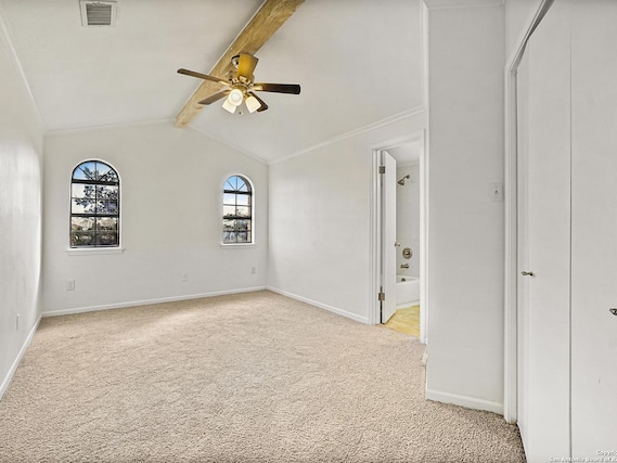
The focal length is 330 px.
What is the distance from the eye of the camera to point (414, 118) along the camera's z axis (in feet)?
10.8

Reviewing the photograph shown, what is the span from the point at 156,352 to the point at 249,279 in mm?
2773

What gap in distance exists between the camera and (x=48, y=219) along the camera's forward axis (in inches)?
155

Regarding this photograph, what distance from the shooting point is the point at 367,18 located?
7.66 ft

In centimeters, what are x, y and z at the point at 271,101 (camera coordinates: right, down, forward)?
(-44, -152, 383)

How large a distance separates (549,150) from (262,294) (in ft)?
14.7

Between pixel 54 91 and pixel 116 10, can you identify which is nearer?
pixel 116 10

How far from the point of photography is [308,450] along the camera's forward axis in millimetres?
1589

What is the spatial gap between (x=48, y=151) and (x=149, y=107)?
1342 mm

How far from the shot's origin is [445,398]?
6.81 feet

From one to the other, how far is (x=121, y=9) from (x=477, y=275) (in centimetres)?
280

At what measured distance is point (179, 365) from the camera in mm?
2545

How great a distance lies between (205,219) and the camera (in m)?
5.11

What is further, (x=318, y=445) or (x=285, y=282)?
(x=285, y=282)

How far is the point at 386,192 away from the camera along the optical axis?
12.8ft

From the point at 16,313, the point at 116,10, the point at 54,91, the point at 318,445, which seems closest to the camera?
the point at 318,445

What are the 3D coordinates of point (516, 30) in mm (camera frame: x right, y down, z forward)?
(1071, -1036, 1743)

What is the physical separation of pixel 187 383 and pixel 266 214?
3736 mm

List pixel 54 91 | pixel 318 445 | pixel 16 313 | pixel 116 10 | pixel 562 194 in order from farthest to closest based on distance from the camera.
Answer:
pixel 54 91
pixel 16 313
pixel 116 10
pixel 318 445
pixel 562 194

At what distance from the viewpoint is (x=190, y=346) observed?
2.98 metres

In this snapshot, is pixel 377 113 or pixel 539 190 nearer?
pixel 539 190

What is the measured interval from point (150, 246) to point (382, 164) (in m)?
3.40

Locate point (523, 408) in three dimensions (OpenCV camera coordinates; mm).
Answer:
(1105, 912, 1744)
